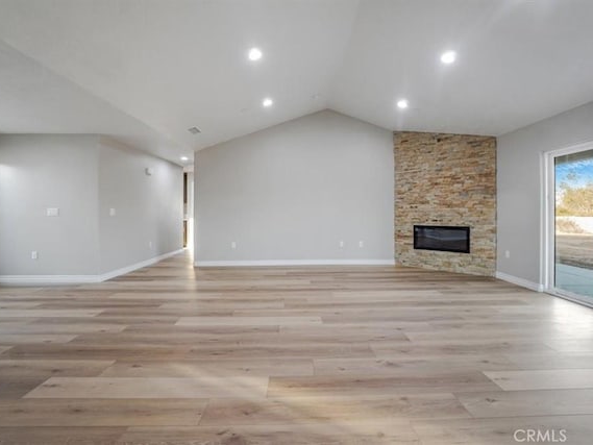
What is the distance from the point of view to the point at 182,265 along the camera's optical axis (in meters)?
6.89

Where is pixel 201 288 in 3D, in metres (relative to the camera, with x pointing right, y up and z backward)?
(-1.47, -1.02, -4.79)

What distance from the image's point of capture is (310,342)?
8.98 ft

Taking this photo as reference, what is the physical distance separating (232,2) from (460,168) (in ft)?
16.4

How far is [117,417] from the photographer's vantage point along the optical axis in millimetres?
1747

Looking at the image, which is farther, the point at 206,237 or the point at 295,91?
the point at 206,237

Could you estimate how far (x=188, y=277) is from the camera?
5.57m

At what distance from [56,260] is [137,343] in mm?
3555

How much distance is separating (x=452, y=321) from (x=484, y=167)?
3.65 m

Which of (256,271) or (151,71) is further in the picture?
(256,271)

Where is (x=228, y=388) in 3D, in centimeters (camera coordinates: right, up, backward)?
(-45, -109, -203)

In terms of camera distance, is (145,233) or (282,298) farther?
(145,233)

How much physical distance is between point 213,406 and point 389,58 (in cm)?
435

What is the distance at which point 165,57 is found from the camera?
336 centimetres

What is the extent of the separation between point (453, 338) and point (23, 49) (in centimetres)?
456

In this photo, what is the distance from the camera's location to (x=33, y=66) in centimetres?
288

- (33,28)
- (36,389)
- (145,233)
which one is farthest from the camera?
(145,233)

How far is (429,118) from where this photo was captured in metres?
5.55

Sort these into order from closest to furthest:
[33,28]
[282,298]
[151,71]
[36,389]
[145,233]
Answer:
[36,389] → [33,28] → [151,71] → [282,298] → [145,233]

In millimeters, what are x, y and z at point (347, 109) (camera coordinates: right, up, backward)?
(1091, 2393, -6515)

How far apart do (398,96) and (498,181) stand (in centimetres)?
240

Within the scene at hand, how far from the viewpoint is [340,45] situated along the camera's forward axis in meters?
4.12

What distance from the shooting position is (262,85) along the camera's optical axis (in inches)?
186
